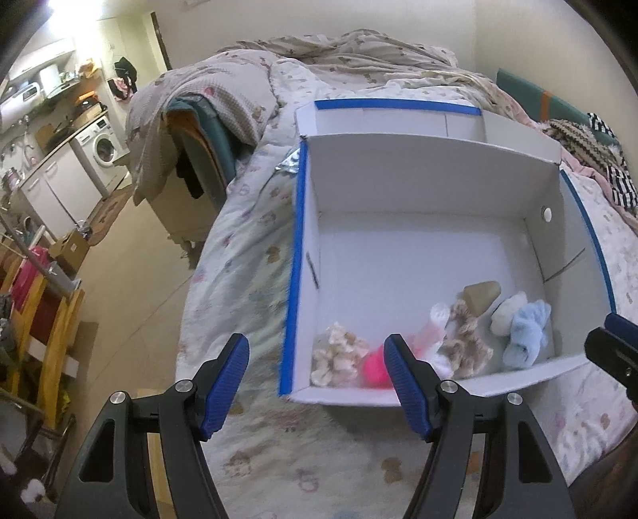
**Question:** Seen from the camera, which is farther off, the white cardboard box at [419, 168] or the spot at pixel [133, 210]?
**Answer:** spot at pixel [133, 210]

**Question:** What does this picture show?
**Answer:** A gripper's view of a white box with blue edges on a bed, holding a few small soft items, with a kitchen area in the background.

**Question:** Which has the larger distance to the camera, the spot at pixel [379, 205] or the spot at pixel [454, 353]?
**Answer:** spot at pixel [379, 205]

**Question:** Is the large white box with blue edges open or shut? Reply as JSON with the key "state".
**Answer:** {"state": "open"}

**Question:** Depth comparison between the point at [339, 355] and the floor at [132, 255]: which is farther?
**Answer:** floor

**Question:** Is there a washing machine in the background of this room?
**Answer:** Yes, there is.

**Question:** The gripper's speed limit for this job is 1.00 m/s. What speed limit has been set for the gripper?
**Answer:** 1.00 m/s

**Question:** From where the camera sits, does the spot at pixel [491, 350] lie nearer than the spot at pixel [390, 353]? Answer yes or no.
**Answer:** no

